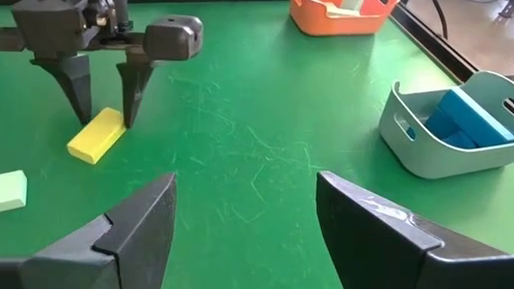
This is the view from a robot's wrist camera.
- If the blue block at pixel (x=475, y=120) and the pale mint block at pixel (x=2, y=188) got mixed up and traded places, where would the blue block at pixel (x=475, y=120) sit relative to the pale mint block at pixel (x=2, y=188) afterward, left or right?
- Left
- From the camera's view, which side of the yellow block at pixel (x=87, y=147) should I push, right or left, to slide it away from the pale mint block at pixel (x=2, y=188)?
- Left
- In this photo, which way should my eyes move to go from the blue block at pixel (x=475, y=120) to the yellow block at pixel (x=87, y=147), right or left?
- Left
